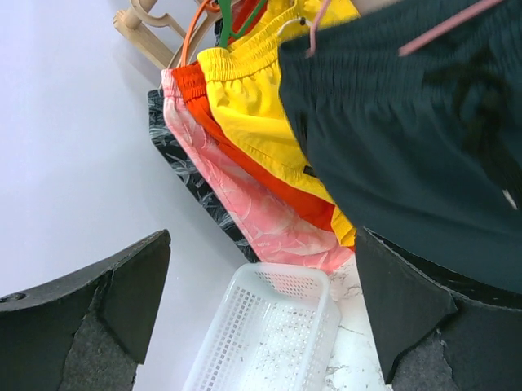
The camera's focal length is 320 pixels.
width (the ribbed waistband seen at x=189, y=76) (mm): 38
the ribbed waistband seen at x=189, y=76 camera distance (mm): 449
